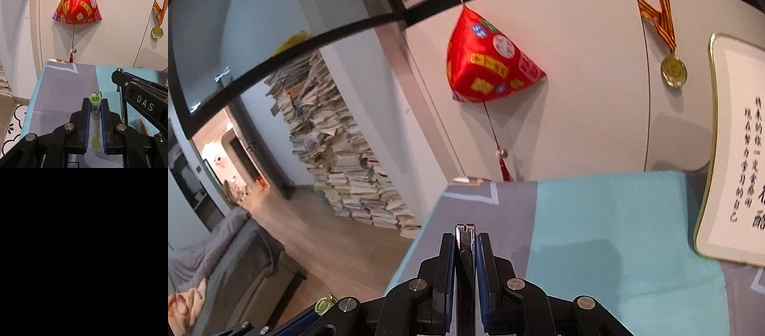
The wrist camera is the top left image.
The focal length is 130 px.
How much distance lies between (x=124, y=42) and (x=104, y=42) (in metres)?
0.101

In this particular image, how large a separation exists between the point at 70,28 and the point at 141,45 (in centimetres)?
37.3

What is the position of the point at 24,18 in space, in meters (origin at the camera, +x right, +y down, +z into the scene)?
(-0.264, -0.272, 0.450)

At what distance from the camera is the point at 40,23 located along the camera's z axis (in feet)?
1.729

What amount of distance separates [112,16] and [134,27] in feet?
0.411

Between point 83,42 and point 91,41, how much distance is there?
0.132 ft

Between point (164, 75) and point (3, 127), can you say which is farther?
point (3, 127)

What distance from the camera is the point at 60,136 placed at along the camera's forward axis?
0.073 meters

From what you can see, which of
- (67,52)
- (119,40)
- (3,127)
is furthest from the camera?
(3,127)

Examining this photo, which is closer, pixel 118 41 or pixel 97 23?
pixel 97 23

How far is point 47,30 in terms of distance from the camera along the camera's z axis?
55.2cm

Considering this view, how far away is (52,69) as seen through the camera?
1.311 feet

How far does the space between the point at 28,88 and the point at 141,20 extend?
0.753 metres

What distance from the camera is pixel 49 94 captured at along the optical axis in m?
0.324

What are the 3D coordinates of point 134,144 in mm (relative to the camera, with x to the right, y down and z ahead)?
(28, 36, 63)

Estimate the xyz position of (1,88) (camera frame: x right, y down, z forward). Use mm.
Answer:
(-676, 54, 881)

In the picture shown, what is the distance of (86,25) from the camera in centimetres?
53.0

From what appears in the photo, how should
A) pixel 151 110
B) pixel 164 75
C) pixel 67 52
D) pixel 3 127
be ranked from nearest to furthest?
pixel 151 110 < pixel 164 75 < pixel 67 52 < pixel 3 127

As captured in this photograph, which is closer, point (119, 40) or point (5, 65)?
point (119, 40)

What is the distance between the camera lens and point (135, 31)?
53.0 cm

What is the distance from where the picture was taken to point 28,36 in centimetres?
51.2

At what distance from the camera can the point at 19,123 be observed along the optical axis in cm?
76.6
